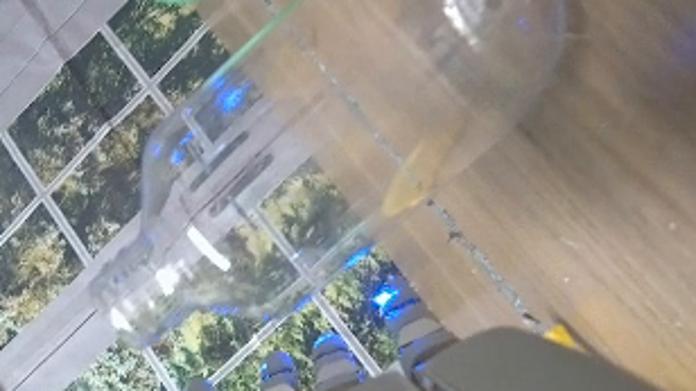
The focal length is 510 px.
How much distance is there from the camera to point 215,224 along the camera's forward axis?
120mm

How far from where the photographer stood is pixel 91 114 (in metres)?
0.644

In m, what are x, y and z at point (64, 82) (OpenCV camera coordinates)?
(-0.387, -0.144, 0.659)

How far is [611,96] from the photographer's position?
149mm

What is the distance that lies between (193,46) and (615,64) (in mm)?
600

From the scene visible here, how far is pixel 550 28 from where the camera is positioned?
15.1 centimetres

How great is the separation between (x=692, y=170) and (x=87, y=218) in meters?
0.623

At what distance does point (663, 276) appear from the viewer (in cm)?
17.6

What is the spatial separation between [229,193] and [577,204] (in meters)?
0.126

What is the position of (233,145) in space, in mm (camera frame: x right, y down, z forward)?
(-28, -11, 122)

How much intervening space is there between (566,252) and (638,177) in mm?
66

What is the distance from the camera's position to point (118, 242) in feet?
1.950

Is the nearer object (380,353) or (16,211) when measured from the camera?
(380,353)

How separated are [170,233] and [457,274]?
0.932 feet

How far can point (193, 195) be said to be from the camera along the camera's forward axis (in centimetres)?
12.0

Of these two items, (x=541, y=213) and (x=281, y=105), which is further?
(x=541, y=213)

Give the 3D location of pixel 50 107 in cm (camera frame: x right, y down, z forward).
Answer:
(-40.5, -11.3, 65.0)

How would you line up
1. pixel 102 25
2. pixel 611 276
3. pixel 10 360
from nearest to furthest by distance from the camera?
pixel 611 276, pixel 10 360, pixel 102 25

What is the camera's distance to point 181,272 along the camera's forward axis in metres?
0.121

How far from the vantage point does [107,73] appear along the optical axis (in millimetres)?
659

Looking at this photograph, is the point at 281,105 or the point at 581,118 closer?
the point at 281,105

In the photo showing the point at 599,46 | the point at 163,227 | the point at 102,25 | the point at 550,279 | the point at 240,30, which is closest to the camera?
the point at 163,227

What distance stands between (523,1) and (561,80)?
0.075ft
